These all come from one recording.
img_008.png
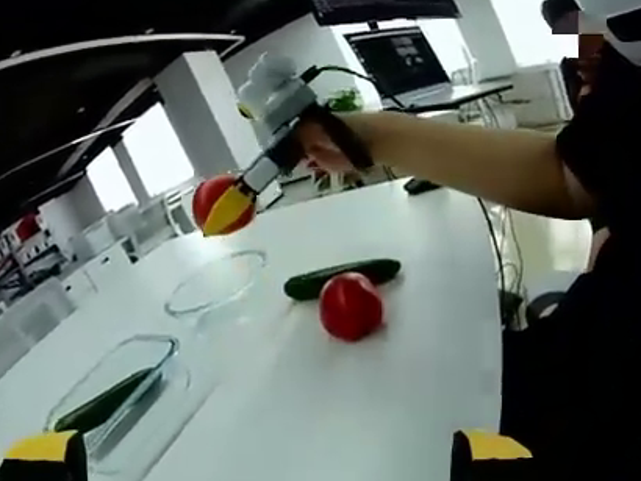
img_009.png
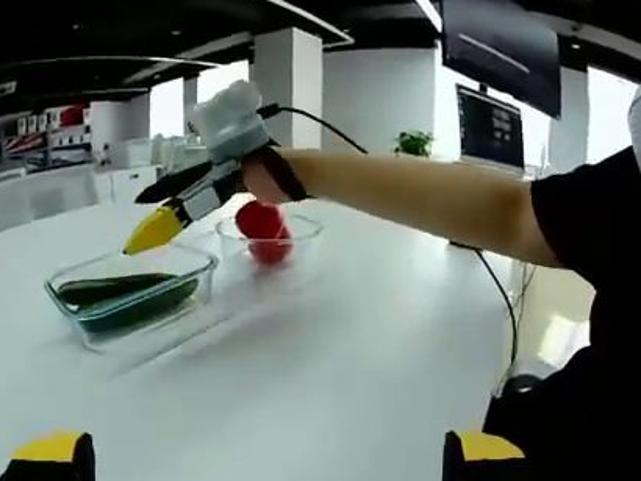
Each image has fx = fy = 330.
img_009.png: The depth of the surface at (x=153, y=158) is 244.9 cm.
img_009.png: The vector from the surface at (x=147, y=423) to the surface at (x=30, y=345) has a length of 19.9 cm.
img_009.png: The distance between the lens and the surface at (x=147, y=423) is 19.7 cm.
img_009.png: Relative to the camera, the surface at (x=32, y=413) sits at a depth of 16.8 cm.
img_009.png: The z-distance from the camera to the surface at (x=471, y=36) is 71.9 cm.
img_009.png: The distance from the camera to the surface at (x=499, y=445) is 7.8 cm.
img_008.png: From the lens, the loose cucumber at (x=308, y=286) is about 42.7 cm away.
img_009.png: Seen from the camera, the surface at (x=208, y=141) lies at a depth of 30.7 cm.
